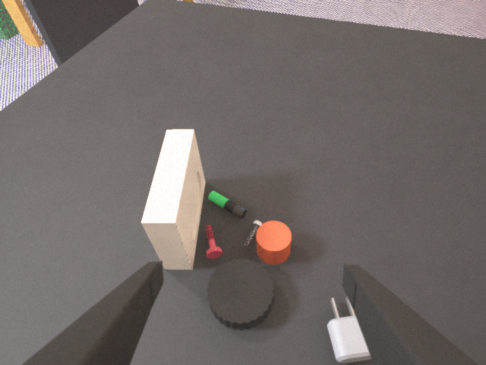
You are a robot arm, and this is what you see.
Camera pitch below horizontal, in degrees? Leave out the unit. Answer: 50
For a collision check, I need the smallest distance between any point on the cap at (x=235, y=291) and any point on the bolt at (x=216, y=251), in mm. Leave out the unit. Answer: 15
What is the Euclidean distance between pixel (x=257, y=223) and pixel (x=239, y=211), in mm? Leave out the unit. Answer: 23
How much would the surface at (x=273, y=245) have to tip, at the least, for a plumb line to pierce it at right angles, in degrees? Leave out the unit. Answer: 0
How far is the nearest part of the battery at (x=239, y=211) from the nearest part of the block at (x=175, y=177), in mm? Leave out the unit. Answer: 7
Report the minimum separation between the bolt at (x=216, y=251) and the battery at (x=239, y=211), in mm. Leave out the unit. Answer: 26
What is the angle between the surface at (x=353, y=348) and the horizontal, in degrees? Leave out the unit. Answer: 0
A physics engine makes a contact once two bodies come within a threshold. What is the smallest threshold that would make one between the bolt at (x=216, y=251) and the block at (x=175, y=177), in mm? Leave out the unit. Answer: 9
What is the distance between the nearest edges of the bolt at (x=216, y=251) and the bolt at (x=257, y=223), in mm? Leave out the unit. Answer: 21
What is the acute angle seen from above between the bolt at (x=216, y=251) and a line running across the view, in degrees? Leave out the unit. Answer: 76
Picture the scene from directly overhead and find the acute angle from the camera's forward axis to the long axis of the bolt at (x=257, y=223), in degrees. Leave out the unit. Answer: 32
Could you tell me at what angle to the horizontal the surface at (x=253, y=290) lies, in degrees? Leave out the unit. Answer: 0
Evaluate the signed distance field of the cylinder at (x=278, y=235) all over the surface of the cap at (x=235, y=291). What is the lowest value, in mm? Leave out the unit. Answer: 11
